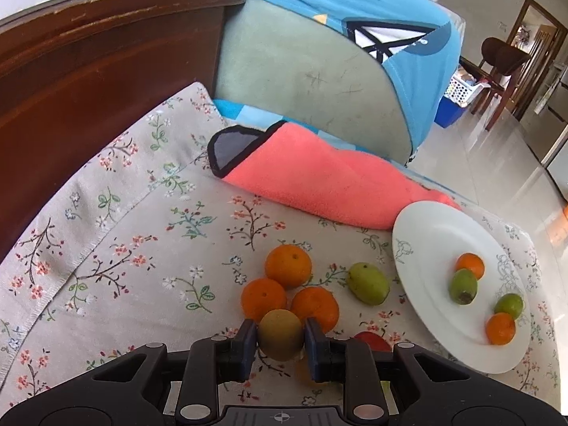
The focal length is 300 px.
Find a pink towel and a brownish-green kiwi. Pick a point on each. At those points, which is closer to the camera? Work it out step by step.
Pink towel: at (322, 178), depth: about 27.3 cm
Brownish-green kiwi: at (281, 327), depth: about 13.7 cm
Comparison: 13.7 < 27.3
Closer: brownish-green kiwi
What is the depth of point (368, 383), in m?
0.071
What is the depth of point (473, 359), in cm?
20.3
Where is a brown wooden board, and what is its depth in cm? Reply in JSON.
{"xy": [64, 99], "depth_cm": 15.4}
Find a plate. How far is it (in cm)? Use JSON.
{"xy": [420, 234], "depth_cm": 28.2}
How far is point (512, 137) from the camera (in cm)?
212.4
